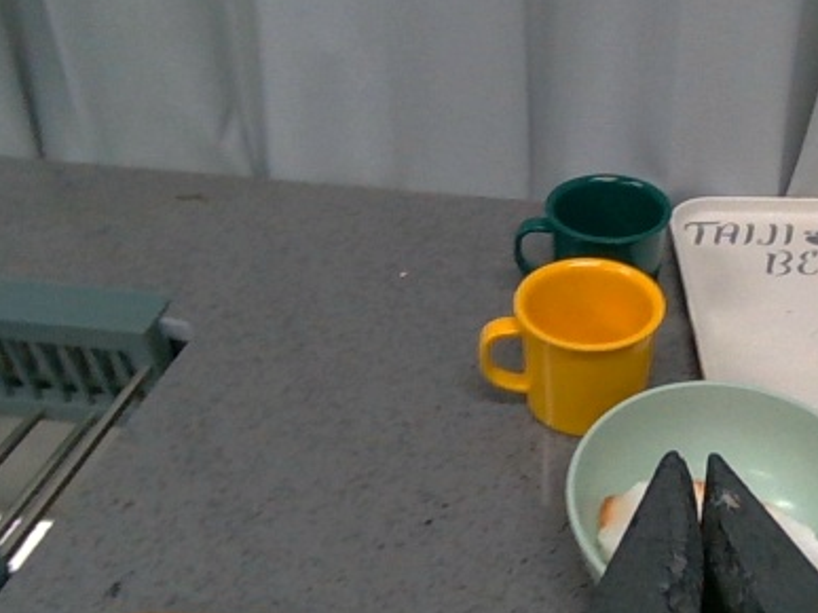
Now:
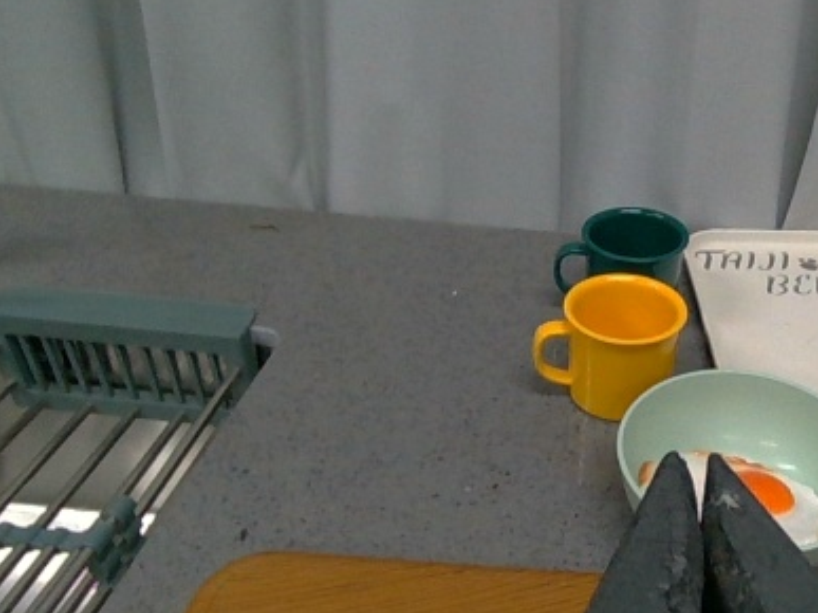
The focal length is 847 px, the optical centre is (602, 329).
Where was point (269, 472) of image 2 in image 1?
[158, 504]
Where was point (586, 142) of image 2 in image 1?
[556, 97]
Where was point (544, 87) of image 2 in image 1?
[504, 32]
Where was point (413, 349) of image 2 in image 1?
[348, 345]
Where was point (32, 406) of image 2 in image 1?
out of view
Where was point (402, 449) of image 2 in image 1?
[322, 473]
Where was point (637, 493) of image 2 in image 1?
[588, 551]
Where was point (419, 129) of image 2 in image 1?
[362, 83]
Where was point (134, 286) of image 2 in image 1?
[34, 269]
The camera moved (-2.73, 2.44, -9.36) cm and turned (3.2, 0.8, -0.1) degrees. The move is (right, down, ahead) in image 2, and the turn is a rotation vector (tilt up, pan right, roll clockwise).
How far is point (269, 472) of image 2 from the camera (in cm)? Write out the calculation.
Match in image 1: (158, 504)
Lens distortion: small
With the camera's turn undone = (158, 504) rotated by (-3.2, -0.8, 0.1) degrees = (136, 555)
Parallax in x = 136 − 269 = -133 px
Pixels from centre = 136 − 602 = -466 px
Depth = (focal length × move right − pixels from centre × move ahead) ÷ parallax = (847 × (-2.73) − (-466) × (-9.36)) ÷ (-133) = (-2312.31 − 4361.76) ÷ (-133) = -6674.07 ÷ (-133) = 50.2 cm
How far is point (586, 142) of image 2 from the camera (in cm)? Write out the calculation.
Match in image 1: (556, 97)
Lens distortion: small
With the camera's turn undone = (556, 97) rotated by (-3.2, -0.8, 0.1) degrees = (545, 147)
Parallax in x = 545 − 586 = -41 px
Pixels from centre = 545 − 602 = -57 px
Depth = (focal length × move right − pixels from centre × move ahead) ÷ parallax = (847 × (-2.73) − (-57) × (-9.36)) ÷ (-41) = (-2312.31 − 533.52) ÷ (-41) = -2845.83 ÷ (-41) = 69.4 cm
